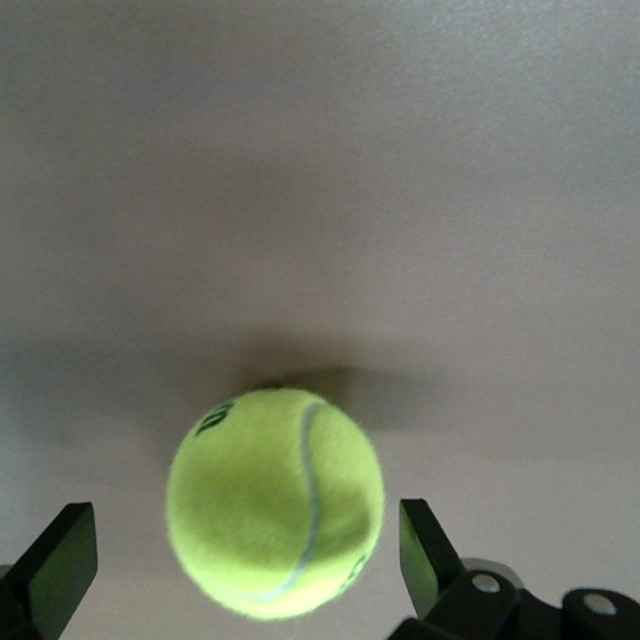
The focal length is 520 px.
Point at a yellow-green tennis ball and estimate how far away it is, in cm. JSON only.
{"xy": [276, 494], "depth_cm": 13.3}
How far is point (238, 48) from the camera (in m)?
0.124
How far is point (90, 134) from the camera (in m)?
0.136
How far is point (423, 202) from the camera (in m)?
0.142
